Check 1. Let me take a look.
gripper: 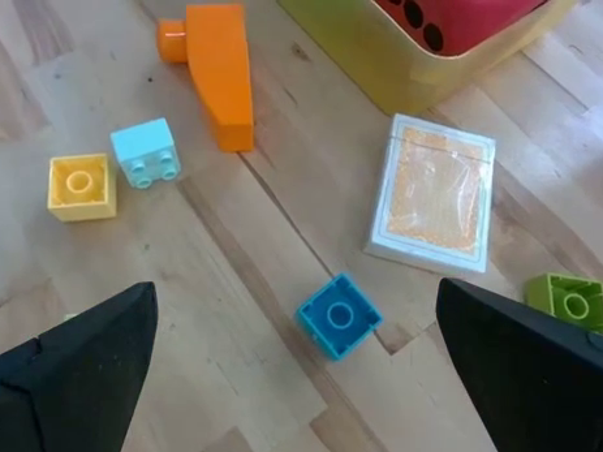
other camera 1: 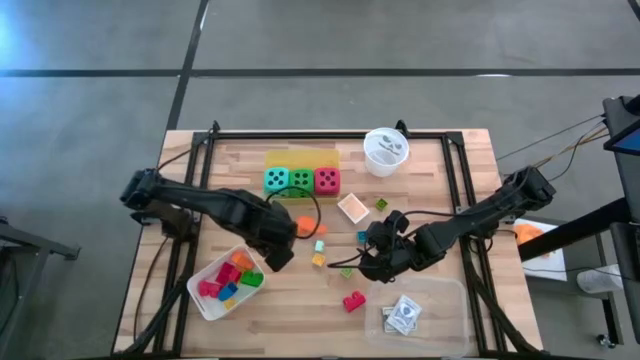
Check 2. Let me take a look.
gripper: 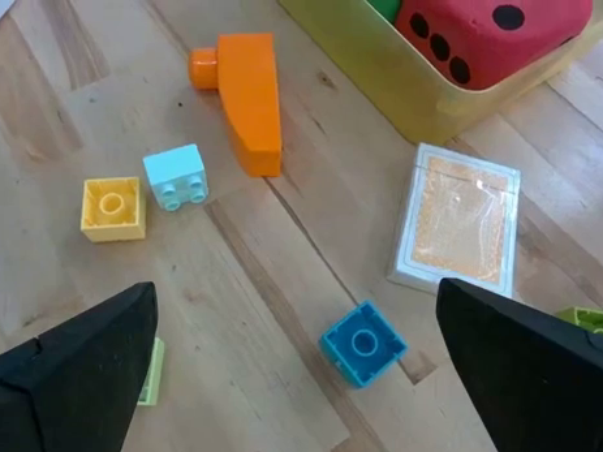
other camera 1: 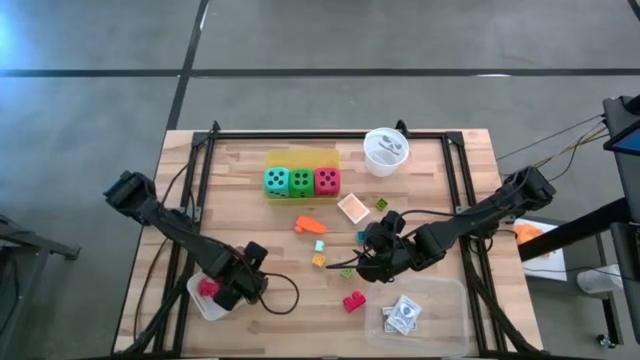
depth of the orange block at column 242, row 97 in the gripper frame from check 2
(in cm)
Approximately 26.2 cm.
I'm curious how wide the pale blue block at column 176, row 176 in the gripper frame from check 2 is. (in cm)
Approximately 3.1 cm.
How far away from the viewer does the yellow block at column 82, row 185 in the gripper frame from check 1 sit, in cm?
Approximately 23.9 cm.
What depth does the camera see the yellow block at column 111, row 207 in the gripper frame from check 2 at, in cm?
Approximately 24.6 cm.
